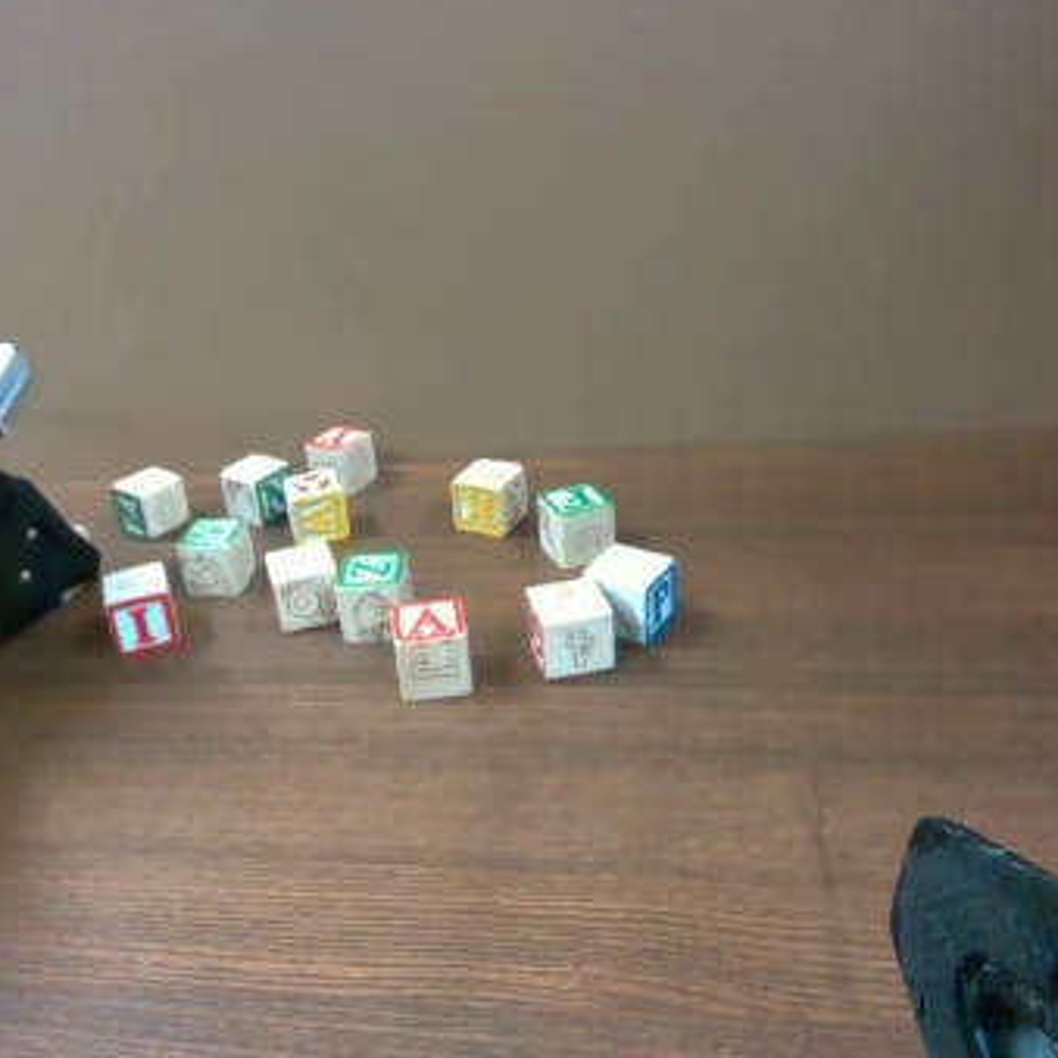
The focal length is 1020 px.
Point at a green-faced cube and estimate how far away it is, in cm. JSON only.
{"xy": [372, 585], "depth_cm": 45.6}
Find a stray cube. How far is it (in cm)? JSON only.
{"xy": [638, 575], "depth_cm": 43.6}
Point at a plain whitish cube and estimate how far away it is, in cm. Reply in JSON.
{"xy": [575, 641], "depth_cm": 41.6}
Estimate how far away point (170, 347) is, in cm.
63.5
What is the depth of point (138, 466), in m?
0.68
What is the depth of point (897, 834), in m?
0.33
